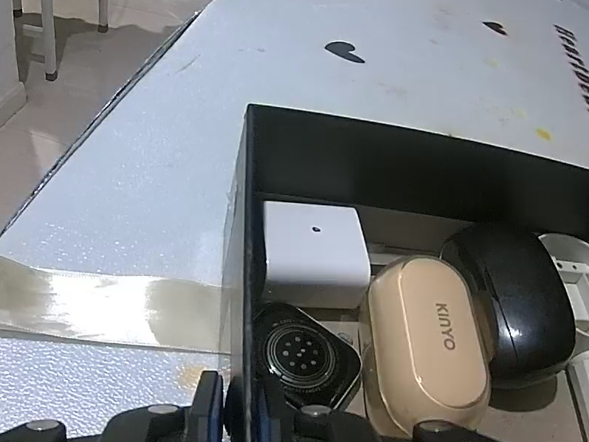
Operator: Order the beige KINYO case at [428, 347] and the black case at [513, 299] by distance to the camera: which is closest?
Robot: The nearer one is the beige KINYO case.
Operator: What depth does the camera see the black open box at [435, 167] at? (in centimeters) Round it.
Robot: It's roughly 22 cm from the lens.
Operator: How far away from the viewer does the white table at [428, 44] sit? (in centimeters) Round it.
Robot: Somewhere near 42 cm.
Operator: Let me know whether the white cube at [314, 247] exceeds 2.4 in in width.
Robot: No.
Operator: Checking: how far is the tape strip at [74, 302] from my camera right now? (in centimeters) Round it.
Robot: It's 21 cm away.
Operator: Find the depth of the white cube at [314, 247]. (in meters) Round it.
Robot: Somewhere near 0.21 m.
